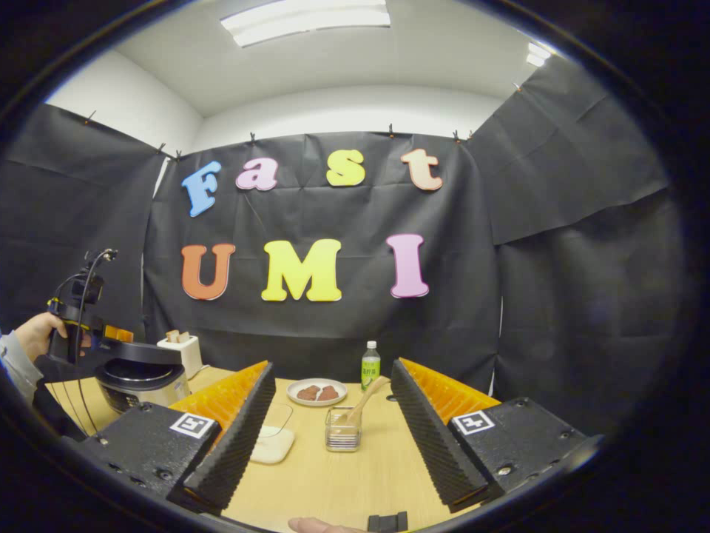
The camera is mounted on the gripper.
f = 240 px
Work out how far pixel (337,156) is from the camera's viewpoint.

115.6 cm

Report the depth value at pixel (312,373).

92.0 cm

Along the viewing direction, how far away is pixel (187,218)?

106.1 cm

